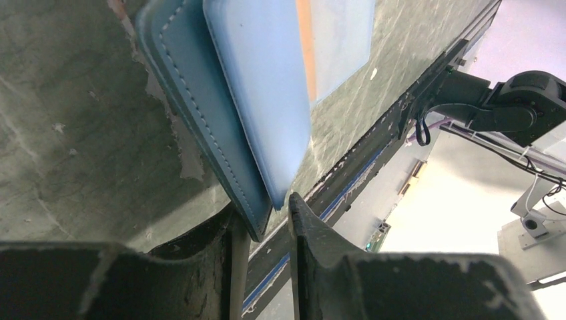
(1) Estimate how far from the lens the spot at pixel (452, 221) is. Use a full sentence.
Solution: The range from the camera to the spot at pixel (452, 221) is 917 millimeters.
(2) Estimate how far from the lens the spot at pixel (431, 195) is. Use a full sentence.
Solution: The range from the camera to the spot at pixel (431, 195) is 949 millimeters.
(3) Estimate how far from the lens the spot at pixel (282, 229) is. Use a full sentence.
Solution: The range from the camera to the spot at pixel (282, 229) is 252 millimeters.
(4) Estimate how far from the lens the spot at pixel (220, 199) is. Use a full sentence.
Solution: The range from the camera to the spot at pixel (220, 199) is 161 millimeters.
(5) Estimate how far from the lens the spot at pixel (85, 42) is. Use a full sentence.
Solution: The range from the camera to the spot at pixel (85, 42) is 78 millimeters.
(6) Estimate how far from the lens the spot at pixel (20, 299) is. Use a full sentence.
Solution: The range from the camera to the spot at pixel (20, 299) is 31 millimeters.
